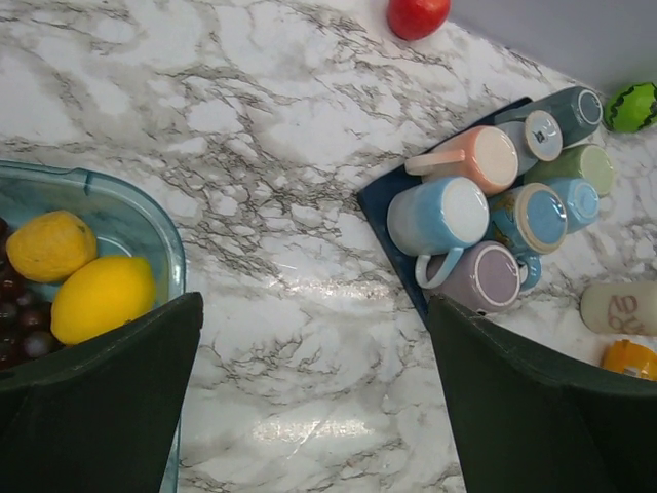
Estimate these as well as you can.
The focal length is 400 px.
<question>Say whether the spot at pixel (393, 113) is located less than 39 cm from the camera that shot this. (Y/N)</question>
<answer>N</answer>
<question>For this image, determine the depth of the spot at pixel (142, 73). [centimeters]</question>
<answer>Its depth is about 41.4 cm.</answer>
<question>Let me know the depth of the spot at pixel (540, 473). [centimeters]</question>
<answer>It's about 7.3 cm away.</answer>
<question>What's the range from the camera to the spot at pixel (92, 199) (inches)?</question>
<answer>12.7 in.</answer>
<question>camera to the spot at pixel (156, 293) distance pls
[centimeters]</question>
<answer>Approximately 35.0 cm.</answer>
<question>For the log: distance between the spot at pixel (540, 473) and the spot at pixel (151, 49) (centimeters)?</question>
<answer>Around 48.7 cm, point to point.</answer>
